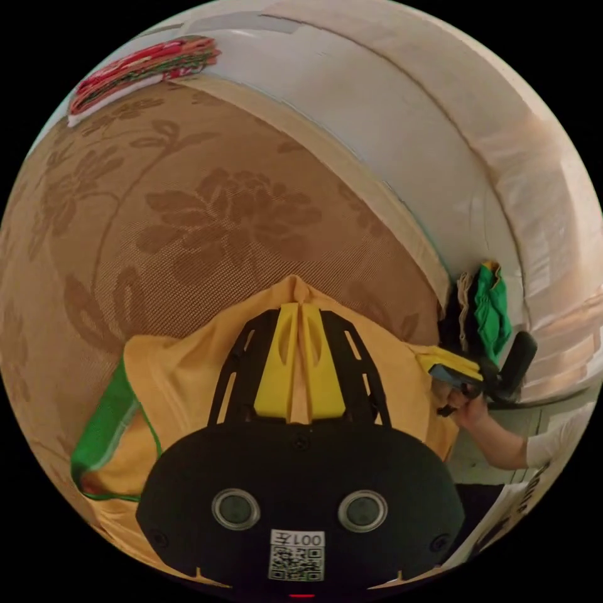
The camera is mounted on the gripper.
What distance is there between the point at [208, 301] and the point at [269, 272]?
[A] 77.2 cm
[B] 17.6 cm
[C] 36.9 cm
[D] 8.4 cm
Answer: D
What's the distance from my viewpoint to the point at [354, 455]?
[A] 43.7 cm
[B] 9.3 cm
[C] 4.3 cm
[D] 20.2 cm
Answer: C
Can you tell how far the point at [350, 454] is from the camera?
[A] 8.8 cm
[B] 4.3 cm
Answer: B
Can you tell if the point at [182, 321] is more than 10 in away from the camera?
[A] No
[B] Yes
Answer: A
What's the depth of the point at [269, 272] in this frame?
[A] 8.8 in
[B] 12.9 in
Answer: A
